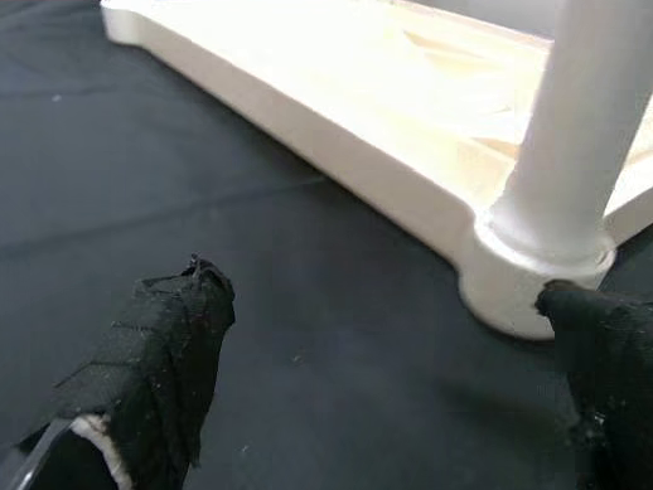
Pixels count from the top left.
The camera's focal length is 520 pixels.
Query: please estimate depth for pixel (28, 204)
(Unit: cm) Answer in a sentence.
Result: Along the camera's viewing axis, pixel (28, 204) is 24.4 cm out.
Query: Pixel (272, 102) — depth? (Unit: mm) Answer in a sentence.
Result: Seen from the camera, pixel (272, 102) lies at a depth of 311 mm.
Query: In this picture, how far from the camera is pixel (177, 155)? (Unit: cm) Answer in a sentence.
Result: Pixel (177, 155) appears at a camera distance of 29.4 cm.
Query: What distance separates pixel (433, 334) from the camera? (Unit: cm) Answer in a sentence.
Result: The estimated depth of pixel (433, 334) from the camera is 18.1 cm.
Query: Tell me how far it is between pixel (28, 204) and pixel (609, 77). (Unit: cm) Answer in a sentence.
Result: Taking depth into account, pixel (28, 204) and pixel (609, 77) are 24.3 cm apart.
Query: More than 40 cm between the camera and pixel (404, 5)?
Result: Yes
